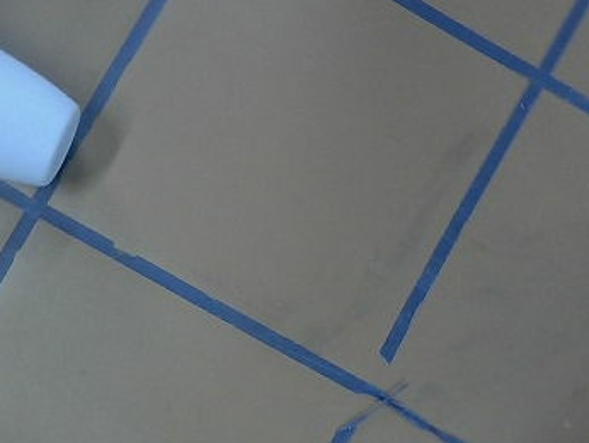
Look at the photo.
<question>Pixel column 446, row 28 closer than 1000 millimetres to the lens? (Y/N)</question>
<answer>Y</answer>
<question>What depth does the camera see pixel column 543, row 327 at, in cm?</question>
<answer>53.3 centimetres</answer>
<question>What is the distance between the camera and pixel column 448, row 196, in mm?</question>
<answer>534 millimetres</answer>
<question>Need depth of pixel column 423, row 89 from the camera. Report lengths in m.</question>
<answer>0.539 metres</answer>
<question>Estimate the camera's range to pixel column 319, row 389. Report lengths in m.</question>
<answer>0.508 metres</answer>
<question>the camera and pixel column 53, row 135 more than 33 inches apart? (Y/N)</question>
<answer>N</answer>
